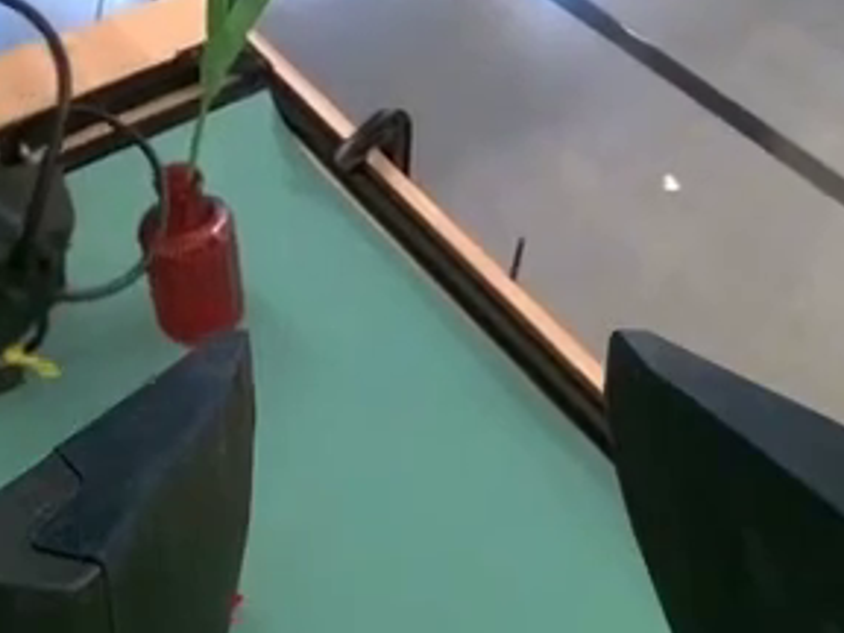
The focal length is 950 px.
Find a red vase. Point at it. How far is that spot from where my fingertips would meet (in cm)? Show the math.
Where the fingertips would meet: at (454, 369), depth ≈ 10.9 cm
Red vase: at (197, 285), depth ≈ 59.4 cm
Forward = object depth - fingertip depth = 59.4 - 10.9 = 48.5 cm
Right of the fingertips ≈ -11.3 cm
Down from the fingertips ≈ 3.0 cm
Total distance = sqrt(forward^2 + right^2 + down^2) = sqrt(48.5^2 + (-11.3)^2 + 3.0^2) = 49.9 cm
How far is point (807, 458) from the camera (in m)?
0.07
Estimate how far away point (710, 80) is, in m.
2.24
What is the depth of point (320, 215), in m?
0.71
